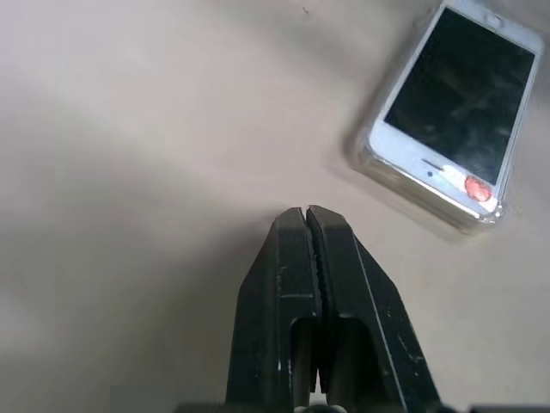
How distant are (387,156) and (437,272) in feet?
0.140

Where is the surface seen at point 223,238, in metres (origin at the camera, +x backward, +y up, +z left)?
(-0.101, -0.009, 0.015)

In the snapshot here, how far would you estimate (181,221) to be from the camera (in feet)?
0.330

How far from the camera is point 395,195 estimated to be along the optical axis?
121 millimetres

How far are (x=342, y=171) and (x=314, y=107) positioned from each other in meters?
0.029

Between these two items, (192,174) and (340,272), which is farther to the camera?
(192,174)

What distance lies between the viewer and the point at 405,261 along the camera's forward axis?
0.111 meters

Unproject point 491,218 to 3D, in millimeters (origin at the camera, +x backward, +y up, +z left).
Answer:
(-117, -4, -76)

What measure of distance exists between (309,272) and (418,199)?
0.071 metres

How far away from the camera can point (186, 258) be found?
0.312 ft

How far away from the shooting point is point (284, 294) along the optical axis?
0.201 ft

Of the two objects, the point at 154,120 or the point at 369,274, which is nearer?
the point at 369,274

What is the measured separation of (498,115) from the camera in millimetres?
135

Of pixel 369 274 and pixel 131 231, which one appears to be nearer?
pixel 369 274

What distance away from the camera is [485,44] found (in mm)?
153

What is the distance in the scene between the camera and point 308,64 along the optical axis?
140mm

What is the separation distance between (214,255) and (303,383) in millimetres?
45
